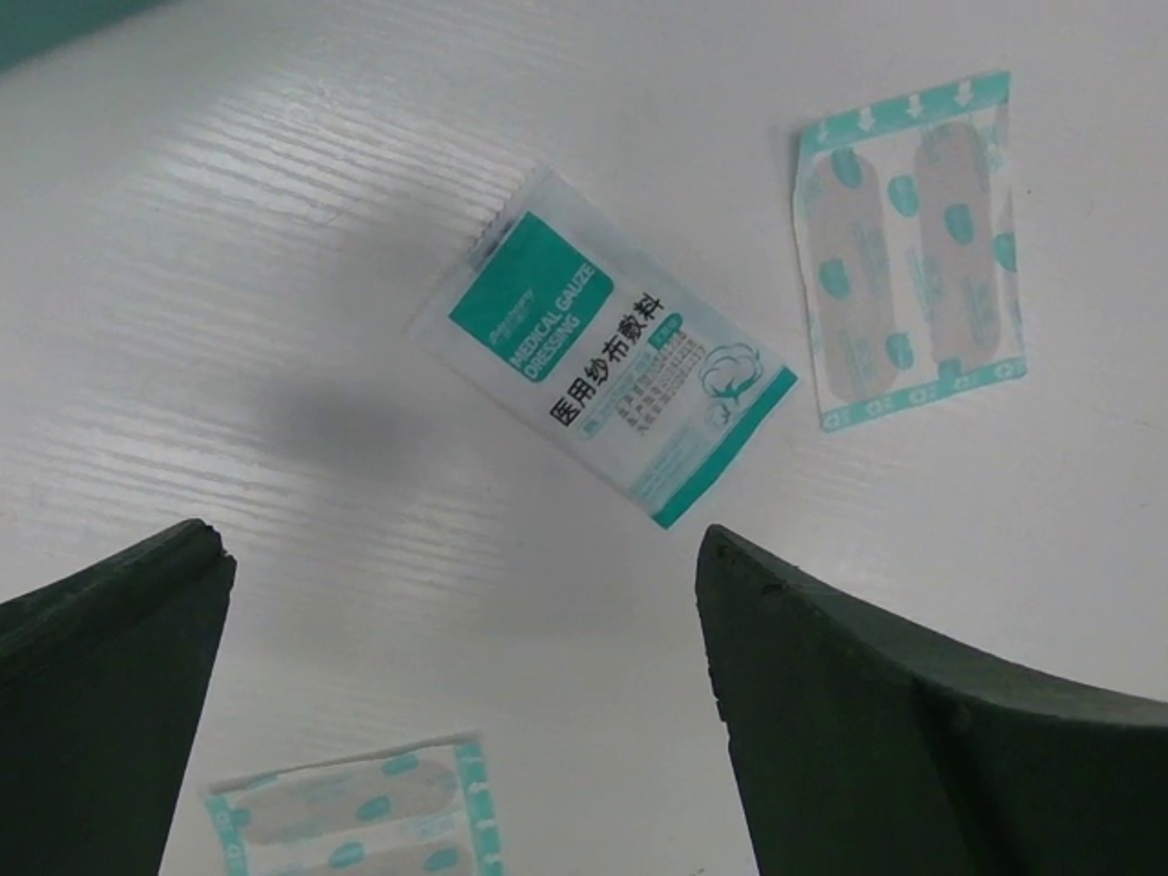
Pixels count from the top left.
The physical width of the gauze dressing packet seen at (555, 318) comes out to 0.056 m.
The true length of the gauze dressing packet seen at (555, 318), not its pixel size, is 0.098 m.
